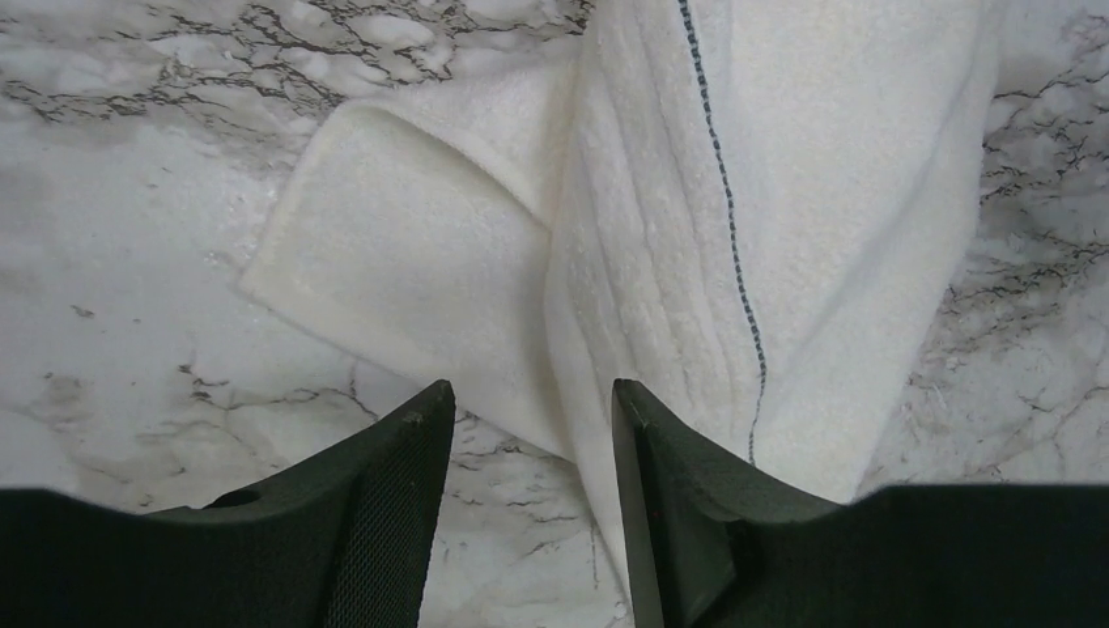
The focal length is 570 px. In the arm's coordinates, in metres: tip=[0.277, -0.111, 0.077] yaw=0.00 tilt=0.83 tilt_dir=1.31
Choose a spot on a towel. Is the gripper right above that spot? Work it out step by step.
Towel: pixel (663, 208)
Spot straight below the gripper: (489, 357)
Gap right in the picture ≈ 0.045 m
Gap up in the picture ≈ 0.051 m
Picture right, in the arm's axes = (cos(yaw), sin(yaw)) = (cos(0.00), sin(0.00)) = (1.000, 0.000)
Picture up, in the arm's axes = (-sin(yaw), cos(yaw)) = (0.000, 1.000)
Move = gap right × picture right + gap up × picture up = 0.045 × (1.000, 0.000) + 0.051 × (0.000, 1.000) = (0.045, 0.051) m
Goal = tip + move = (0.277, -0.111) + (0.045, 0.051) = (0.322, -0.060) m
Distance to move = √(0.045² + 0.051²) = 0.068 m
Lined up (within 0.02 m)? 0.068 ≥ 0.02, so no
